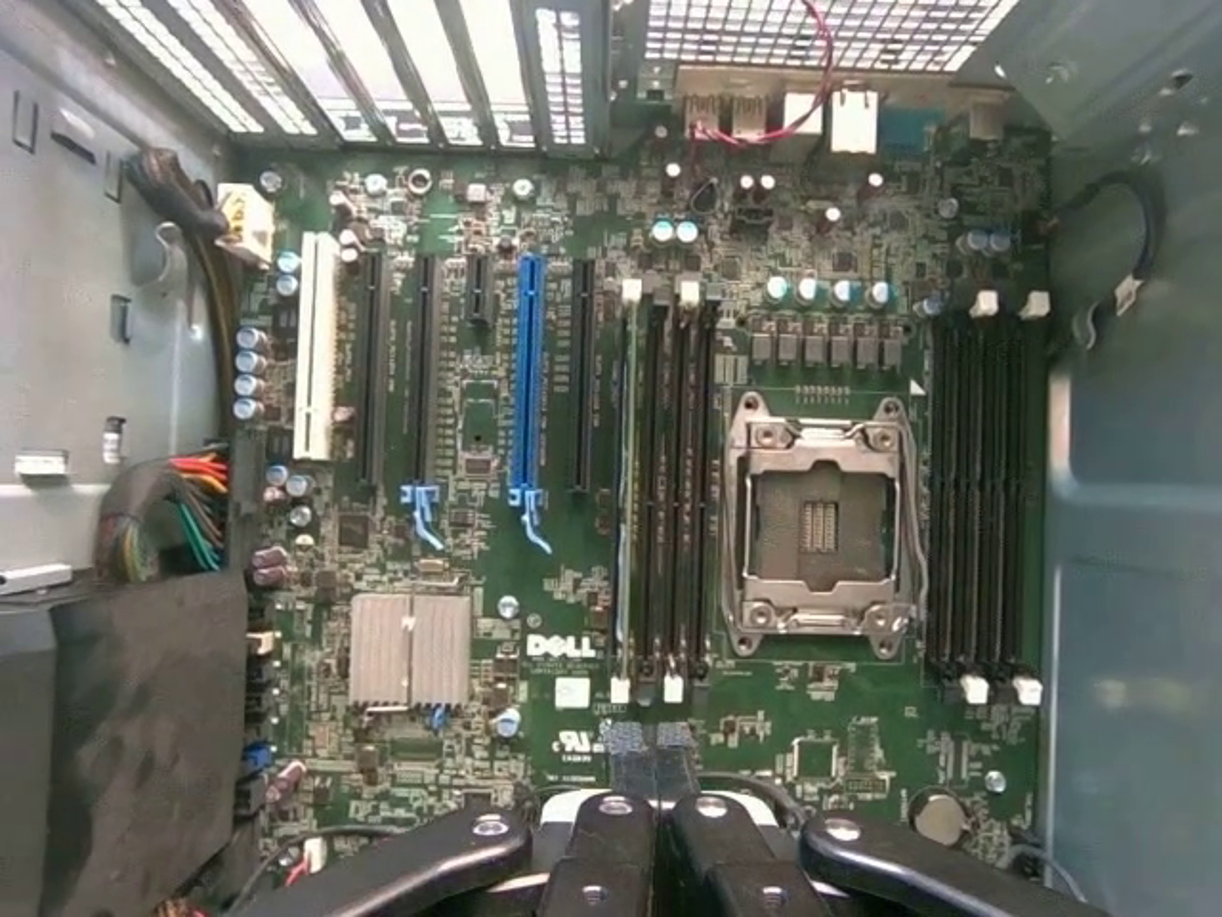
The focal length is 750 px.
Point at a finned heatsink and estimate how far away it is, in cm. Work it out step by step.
Location: (411, 652)
Edges: (350, 649), (470, 649)
Apparent span = 470 - 350 = 120 px
Real span ≈ 4.5 cm
Distance = focal length * real span / apparent span = 750 * 4.5 / 120 = 28.1 cm
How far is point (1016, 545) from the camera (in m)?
0.299
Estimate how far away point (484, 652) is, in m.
0.298
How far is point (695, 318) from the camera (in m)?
0.296
